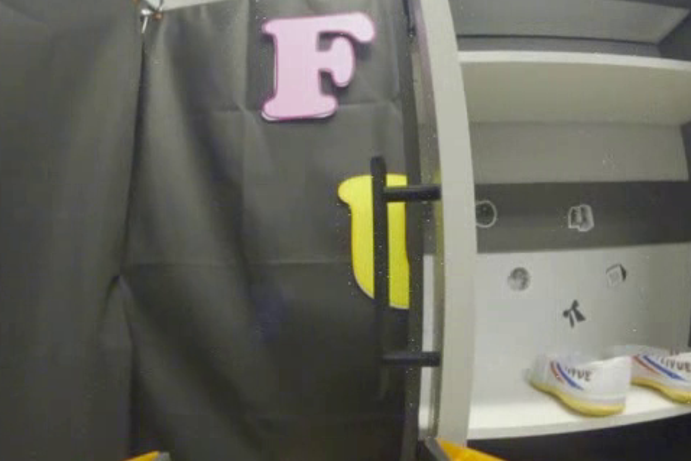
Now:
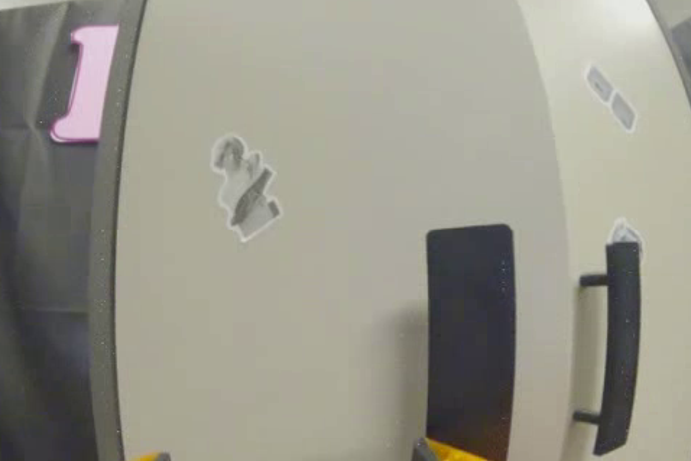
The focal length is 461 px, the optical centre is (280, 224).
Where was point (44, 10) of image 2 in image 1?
[226, 6]
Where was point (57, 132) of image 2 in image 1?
[267, 112]
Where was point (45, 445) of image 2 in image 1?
[267, 386]
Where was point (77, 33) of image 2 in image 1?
[268, 26]
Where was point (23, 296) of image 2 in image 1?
[253, 254]
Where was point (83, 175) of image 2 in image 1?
[297, 147]
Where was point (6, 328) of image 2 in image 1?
[237, 282]
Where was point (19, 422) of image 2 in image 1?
[244, 364]
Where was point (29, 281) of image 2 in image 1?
[258, 240]
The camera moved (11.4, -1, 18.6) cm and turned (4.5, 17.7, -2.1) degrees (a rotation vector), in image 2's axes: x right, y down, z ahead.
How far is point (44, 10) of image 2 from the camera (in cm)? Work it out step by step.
In image 1: (226, 6)
Lens distortion: too large to triangulate
Estimated depth ≈ 96.3 cm
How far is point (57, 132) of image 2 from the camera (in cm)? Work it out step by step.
In image 1: (267, 112)
Lens distortion: too large to triangulate
Estimated depth ≈ 88.5 cm
